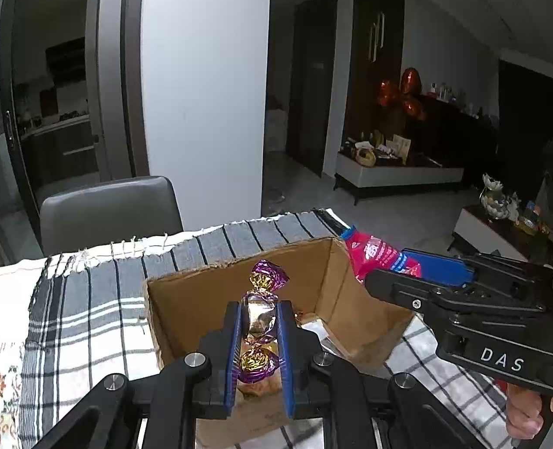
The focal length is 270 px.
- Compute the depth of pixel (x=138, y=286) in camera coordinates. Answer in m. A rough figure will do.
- 0.43 m
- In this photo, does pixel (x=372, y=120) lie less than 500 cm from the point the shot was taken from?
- Yes
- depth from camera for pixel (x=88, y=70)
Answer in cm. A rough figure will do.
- 98 cm
